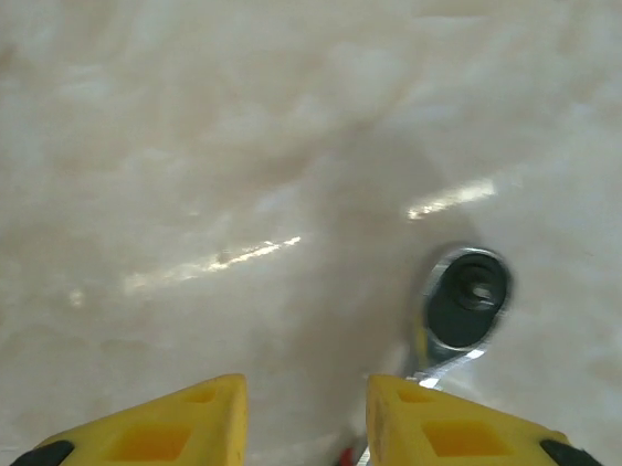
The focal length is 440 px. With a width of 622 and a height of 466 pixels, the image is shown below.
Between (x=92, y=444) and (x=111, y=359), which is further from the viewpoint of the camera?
(x=111, y=359)

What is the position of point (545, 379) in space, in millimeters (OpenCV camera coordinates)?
(80, 50, 148)

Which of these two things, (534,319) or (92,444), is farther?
(534,319)

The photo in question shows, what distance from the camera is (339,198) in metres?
0.151

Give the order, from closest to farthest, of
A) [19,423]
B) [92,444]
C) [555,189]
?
[92,444], [555,189], [19,423]

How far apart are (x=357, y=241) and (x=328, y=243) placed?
1.0cm

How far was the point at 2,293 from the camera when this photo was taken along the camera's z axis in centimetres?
16.7

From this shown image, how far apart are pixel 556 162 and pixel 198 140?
12.2cm

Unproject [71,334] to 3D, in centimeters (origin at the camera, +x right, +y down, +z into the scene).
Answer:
(-9.2, 3.9, 16.5)

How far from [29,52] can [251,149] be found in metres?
0.093

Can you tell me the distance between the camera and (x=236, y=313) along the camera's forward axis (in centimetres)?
15.8

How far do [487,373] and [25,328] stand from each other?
174 mm

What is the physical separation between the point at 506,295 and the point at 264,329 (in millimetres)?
82

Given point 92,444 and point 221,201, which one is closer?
point 92,444

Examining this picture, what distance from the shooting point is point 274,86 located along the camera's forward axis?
0.151 m

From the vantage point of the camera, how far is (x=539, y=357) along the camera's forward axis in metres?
0.148

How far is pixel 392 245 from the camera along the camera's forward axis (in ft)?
0.494

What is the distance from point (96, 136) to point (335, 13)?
0.097 m

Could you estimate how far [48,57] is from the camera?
159 millimetres

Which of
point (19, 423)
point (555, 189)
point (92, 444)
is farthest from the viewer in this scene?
point (19, 423)

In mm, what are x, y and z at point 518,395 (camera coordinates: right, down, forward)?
(71, 56, 149)

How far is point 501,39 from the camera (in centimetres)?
14.3

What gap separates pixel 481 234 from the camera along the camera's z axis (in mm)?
147
